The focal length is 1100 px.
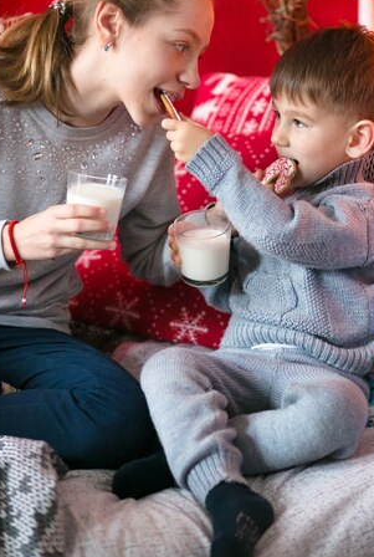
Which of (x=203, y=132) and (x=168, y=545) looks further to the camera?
(x=203, y=132)

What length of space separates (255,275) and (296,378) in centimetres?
24

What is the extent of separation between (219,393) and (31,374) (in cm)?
40

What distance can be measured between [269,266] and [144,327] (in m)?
0.48

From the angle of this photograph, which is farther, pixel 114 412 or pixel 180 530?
pixel 114 412

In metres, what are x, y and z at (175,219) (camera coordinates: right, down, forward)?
(-0.02, -0.11, 2.00)

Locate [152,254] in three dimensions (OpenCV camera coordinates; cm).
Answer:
(-7, -5, 222)

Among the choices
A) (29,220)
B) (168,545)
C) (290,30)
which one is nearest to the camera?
(168,545)

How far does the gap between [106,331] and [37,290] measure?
36 cm

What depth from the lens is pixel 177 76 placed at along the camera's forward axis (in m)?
1.95

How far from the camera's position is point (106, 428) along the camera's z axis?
70.7 inches

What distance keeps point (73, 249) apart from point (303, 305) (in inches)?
15.9

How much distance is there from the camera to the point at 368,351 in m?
1.91

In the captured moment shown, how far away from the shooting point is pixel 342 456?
5.72ft

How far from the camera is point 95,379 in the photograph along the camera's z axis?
6.26 ft

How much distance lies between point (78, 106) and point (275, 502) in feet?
2.72

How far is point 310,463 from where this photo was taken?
1.74 m

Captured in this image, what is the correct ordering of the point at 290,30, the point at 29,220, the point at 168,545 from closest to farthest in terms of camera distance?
the point at 168,545, the point at 29,220, the point at 290,30

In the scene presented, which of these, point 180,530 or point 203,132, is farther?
point 203,132

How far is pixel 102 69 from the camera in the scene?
1970mm

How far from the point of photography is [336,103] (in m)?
1.90

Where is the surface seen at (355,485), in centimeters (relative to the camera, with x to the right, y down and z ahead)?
(26, 32, 167)

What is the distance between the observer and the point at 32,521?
1479 millimetres
